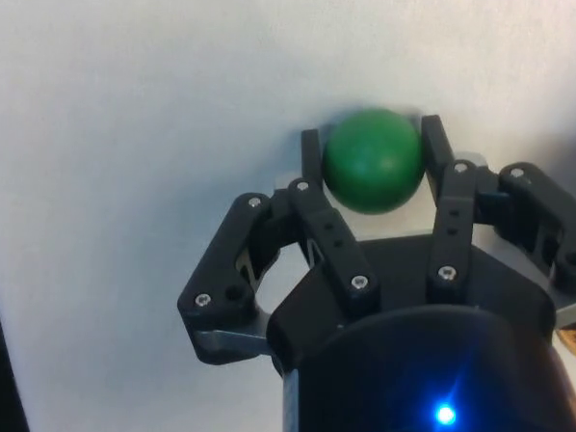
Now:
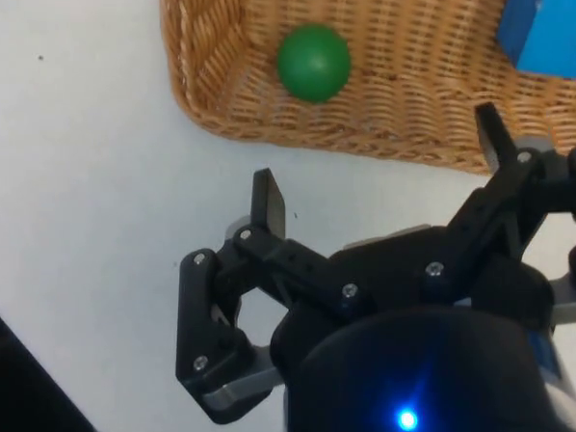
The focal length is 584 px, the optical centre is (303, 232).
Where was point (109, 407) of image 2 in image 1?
out of view
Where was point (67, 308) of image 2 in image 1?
[133, 431]
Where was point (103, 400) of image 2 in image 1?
out of view
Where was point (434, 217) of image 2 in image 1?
out of view
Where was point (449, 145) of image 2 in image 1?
out of view
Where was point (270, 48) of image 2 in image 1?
out of view
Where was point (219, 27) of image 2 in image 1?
out of view
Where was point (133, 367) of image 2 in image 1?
out of view
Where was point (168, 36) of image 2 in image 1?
out of view
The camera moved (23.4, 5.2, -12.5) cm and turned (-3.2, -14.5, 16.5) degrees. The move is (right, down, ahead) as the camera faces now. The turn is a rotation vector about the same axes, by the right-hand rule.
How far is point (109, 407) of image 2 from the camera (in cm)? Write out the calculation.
Match in image 1: out of view, so can't triangulate
Depth ≈ 60.9 cm
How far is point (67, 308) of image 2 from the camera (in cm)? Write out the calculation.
Match in image 1: (133, 431)
Lens distortion: small
Corrected for the turn = (133, 431) rotated by (3.2, 14.5, -16.5) degrees = (340, 408)
Disparity in x = 340 - 67 = 273 px
Pixels from centre = 340 - 303 = 37 px
Depth = (focal length × move right - pixels from centre × move ahead) / disparity = (584 × 23.4 - 37 × (-12.5)) / 273 = (13665.6 - (-462.5)) / 273 = 14128.1 / 273 = 51.8 cm
